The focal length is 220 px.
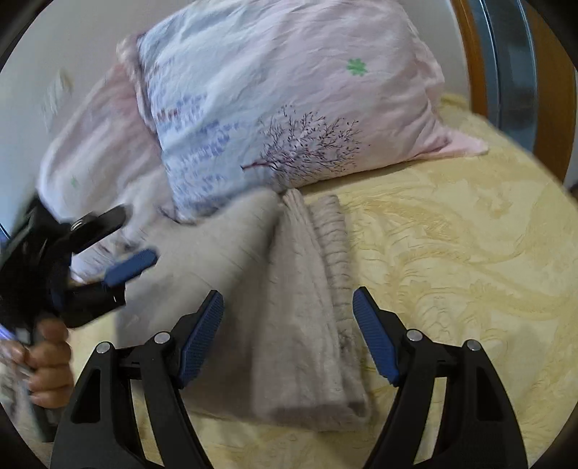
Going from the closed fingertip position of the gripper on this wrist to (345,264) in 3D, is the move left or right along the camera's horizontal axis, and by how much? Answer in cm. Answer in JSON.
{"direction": "right", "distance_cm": 4.5}

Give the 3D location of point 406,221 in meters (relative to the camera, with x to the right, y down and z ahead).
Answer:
(0.113, -0.013, 0.193)

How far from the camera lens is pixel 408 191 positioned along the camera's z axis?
0.22 metres

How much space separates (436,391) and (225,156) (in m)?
0.31

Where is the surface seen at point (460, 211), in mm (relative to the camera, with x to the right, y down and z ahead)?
(170, -23, 172)

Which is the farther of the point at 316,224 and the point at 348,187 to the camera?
the point at 348,187

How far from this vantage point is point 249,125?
0.748ft

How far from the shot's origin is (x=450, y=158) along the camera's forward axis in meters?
0.23

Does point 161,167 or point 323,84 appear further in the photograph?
point 161,167

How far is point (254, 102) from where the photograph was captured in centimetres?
21.5

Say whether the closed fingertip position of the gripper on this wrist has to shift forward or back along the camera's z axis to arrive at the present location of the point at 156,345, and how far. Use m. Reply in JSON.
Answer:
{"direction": "back", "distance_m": 0.062}

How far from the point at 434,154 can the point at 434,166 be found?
0.02m

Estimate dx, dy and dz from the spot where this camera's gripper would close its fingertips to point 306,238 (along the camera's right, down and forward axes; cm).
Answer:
(1.5, -3.3, 7.7)

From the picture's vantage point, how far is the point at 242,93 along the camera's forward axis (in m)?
0.21

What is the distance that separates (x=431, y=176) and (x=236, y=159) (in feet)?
0.77

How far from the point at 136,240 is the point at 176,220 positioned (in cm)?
10.4

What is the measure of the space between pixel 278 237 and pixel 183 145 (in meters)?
0.19

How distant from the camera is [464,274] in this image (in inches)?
5.31

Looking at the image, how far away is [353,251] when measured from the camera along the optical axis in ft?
0.65

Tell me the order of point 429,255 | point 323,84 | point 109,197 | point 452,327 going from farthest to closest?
point 109,197 → point 323,84 → point 429,255 → point 452,327

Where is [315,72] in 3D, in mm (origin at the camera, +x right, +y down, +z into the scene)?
(28, -173, 190)

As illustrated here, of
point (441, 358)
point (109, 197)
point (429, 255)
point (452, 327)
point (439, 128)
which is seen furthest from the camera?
point (109, 197)

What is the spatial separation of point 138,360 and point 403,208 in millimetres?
238

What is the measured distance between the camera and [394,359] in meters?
0.07

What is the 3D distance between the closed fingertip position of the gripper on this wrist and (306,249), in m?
0.07

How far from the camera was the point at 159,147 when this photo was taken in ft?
1.02

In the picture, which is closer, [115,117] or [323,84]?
[323,84]
